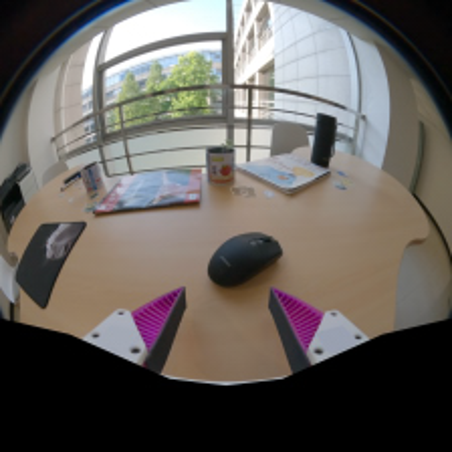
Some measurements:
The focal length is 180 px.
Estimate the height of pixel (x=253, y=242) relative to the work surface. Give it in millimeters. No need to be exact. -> ~37 mm
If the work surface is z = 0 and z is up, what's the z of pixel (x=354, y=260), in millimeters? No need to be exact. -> ~0 mm
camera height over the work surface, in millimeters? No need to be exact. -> ~202 mm
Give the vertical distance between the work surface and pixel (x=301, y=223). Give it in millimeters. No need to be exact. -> ~0 mm
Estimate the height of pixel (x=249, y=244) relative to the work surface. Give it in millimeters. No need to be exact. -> ~37 mm
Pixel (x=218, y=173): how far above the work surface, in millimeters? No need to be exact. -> ~32 mm
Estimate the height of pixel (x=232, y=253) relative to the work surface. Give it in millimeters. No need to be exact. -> ~36 mm
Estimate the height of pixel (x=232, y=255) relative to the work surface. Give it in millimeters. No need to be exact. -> ~35 mm
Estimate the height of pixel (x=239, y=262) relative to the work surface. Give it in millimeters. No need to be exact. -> ~32 mm
